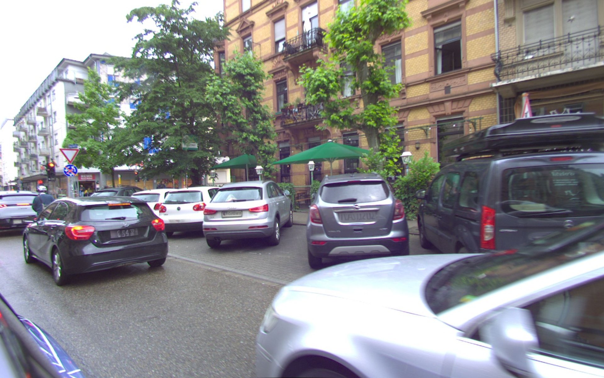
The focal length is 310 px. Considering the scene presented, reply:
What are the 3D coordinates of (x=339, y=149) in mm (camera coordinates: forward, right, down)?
(13484, 1824, -1609)

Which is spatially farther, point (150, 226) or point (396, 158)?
point (396, 158)

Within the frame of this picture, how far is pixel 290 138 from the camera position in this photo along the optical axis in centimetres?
1803

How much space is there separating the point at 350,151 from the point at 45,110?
48355 millimetres

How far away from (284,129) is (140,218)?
12832mm

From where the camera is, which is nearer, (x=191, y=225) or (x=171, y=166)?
(x=191, y=225)

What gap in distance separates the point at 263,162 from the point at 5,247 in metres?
10.1

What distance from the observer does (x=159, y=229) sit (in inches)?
237

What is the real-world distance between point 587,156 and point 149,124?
17008 millimetres

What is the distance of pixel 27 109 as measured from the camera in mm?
52207

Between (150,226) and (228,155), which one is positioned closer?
(150,226)

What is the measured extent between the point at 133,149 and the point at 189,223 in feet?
47.2

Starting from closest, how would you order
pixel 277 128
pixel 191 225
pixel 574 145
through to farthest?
pixel 574 145, pixel 191 225, pixel 277 128

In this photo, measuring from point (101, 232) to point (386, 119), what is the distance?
9.28 meters

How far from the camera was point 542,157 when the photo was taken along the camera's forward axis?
11.1ft

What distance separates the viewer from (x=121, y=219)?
17.7 ft

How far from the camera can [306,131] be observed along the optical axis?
17805 mm

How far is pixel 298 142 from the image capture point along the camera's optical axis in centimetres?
1824

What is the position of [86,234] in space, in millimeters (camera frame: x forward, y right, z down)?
(5037, -3385, 719)

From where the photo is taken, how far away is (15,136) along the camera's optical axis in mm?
58572

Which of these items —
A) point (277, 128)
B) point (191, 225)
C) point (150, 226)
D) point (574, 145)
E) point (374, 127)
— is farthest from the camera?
point (277, 128)

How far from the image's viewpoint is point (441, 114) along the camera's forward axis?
13.0 meters

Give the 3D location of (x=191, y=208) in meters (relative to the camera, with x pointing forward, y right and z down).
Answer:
(9.18, -3.10, 0.59)
